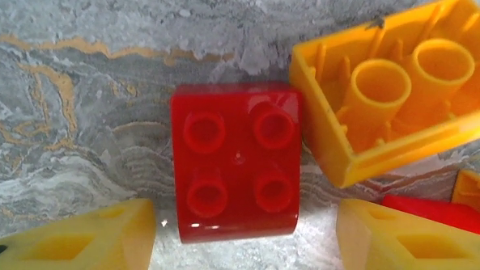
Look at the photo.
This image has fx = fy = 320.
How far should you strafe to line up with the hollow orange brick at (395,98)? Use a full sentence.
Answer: Measured sideways from the fingers, the position of the hollow orange brick at (395,98) is 3.4 cm right.
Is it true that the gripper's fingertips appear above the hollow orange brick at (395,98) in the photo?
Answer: No.
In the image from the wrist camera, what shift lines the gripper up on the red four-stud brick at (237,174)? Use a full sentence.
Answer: Centering the claw on the red four-stud brick at (237,174) means moving it 0.2 cm left and 2.2 cm up.
